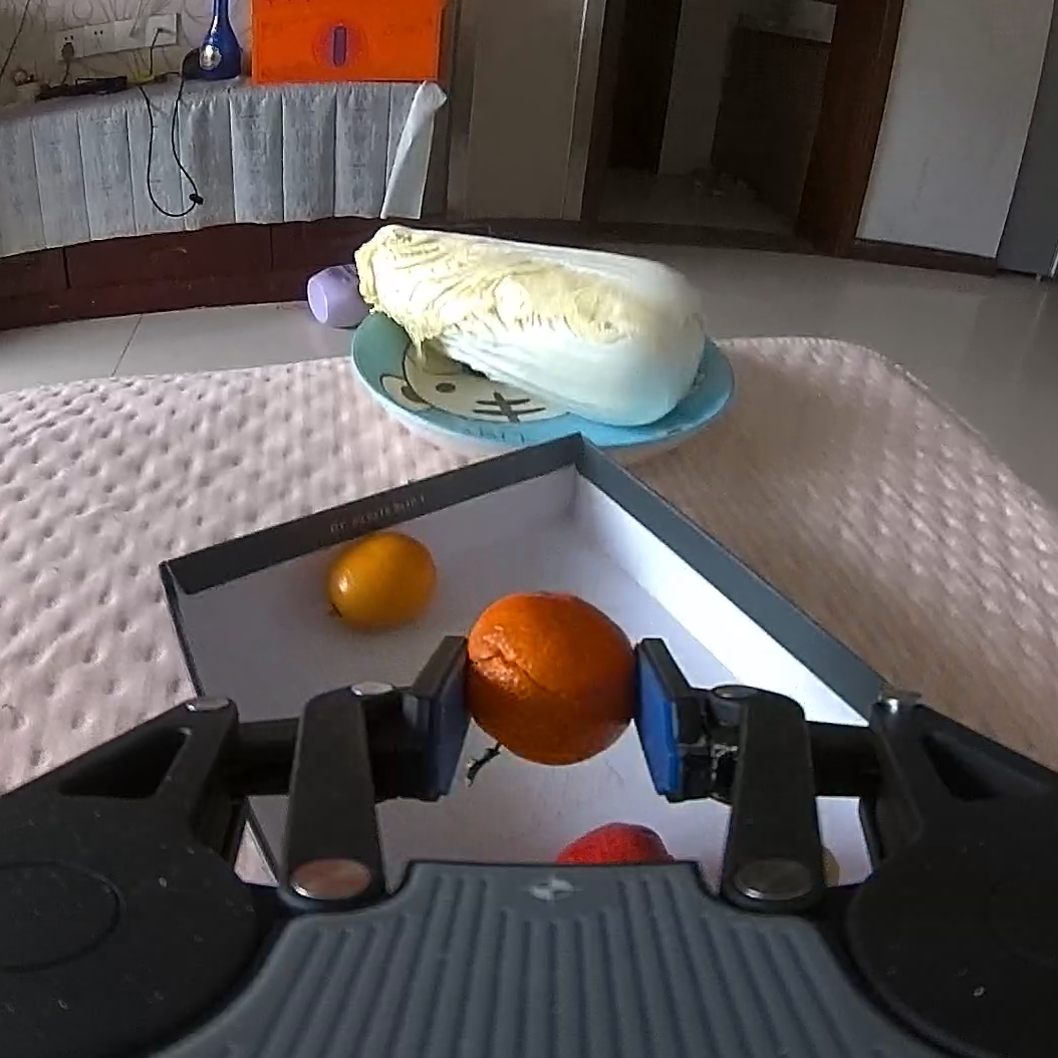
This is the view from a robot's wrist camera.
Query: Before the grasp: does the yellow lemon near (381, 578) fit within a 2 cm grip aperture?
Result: No.
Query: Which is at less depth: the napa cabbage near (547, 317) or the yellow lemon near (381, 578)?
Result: The yellow lemon.
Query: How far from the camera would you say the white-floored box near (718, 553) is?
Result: 25.6 cm.
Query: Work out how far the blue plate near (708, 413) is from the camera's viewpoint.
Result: 36.5 cm.
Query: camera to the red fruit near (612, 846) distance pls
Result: 16.8 cm.
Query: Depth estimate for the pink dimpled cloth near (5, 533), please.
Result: 27.6 cm.
